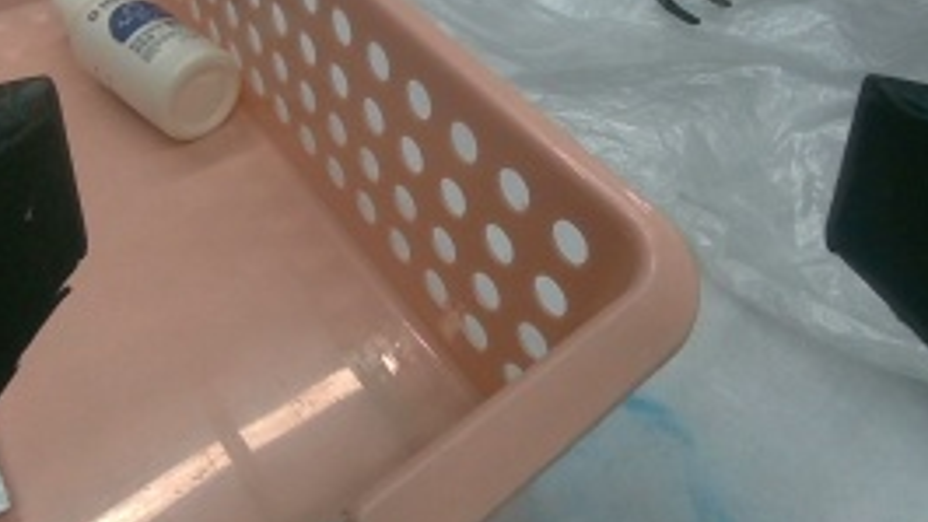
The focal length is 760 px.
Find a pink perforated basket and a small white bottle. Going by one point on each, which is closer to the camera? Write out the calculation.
Pink perforated basket: pixel (499, 239), depth ≈ 15.2 cm
Small white bottle: pixel (145, 57), depth ≈ 22.3 cm
Depths: 15.2 < 22.3
Closer to the camera: pink perforated basket
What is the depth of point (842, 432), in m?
0.19
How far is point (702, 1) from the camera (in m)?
0.31
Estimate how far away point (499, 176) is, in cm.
14.5
